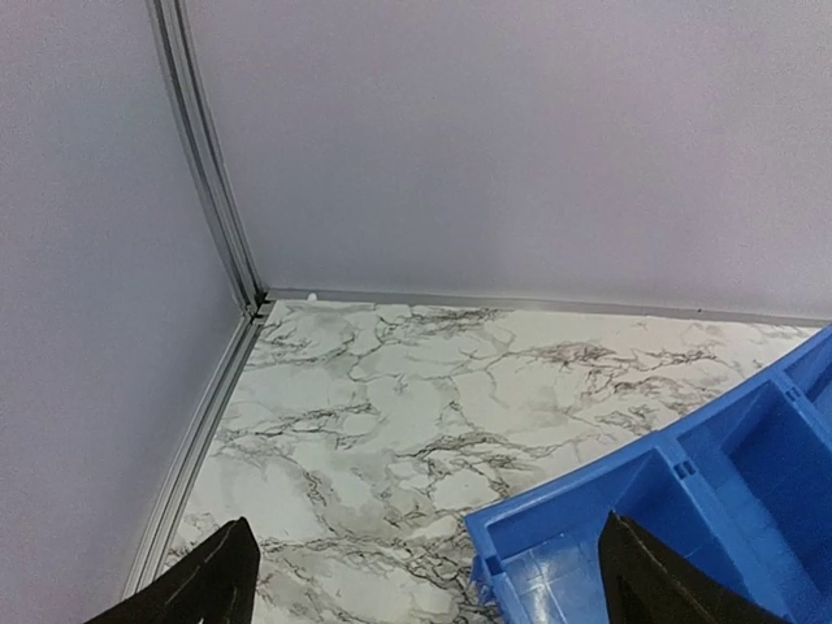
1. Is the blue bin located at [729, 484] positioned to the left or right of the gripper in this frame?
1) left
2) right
2
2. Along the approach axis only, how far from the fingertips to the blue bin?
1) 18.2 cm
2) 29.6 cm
1
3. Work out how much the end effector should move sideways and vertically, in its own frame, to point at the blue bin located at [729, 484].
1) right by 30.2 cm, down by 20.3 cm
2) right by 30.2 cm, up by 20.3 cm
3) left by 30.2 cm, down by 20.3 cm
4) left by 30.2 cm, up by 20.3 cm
1
